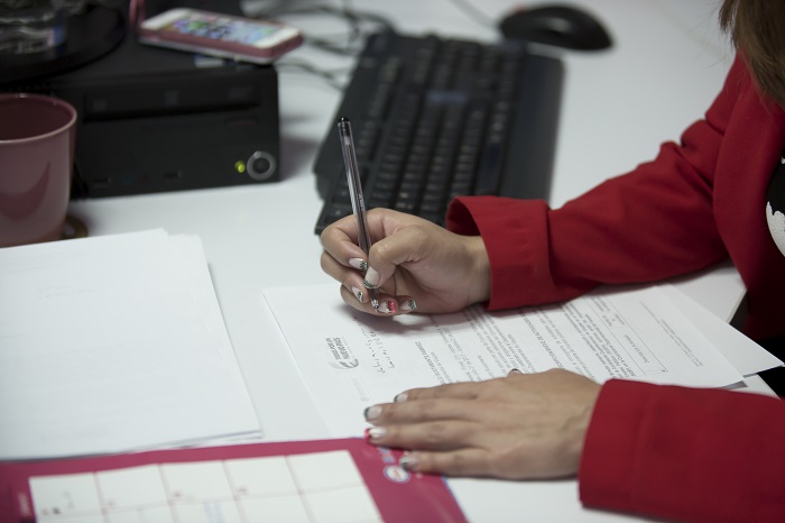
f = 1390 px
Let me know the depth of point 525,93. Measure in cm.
116.0 cm
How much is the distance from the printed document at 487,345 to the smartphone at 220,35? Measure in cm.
32.1 cm
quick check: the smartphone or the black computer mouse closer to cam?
the smartphone
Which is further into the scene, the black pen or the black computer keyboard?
the black computer keyboard
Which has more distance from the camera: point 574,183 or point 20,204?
point 574,183
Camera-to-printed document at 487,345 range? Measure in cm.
87.3 cm
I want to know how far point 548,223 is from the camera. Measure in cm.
94.2 cm
